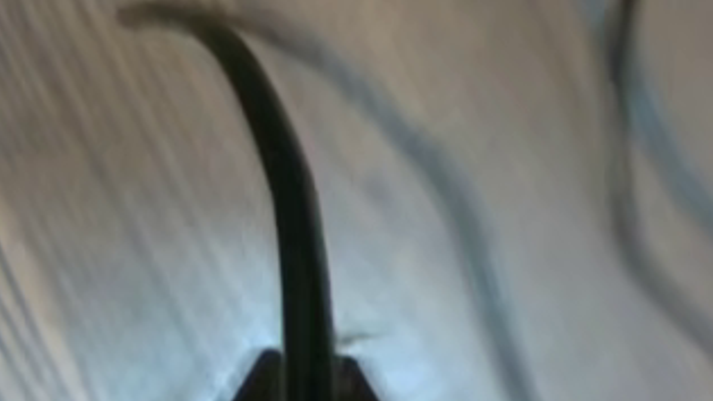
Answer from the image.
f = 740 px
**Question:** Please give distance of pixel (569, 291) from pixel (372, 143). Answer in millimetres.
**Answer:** That's roughly 99 mm.

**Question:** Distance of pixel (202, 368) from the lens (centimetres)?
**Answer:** It's about 26.3 cm away.

